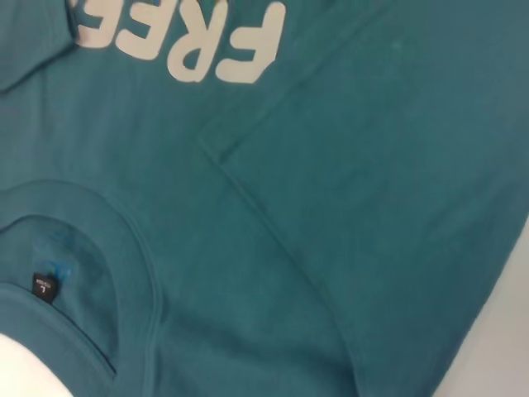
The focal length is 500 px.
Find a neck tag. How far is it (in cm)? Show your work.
Pixel: (46, 288)
Edge pixels: (43, 300), (46, 275)
Apparent span = sqrt((46 - 43)^2 + (300 - 275)^2) = 25 px
Actual span ≈ 1.5 cm
Distance = focal length * actual span / apparent span = 500 * 1.5 / 25 = 30.0 cm
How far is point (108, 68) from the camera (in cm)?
32.2
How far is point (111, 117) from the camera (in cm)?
31.3
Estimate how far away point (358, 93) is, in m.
0.26
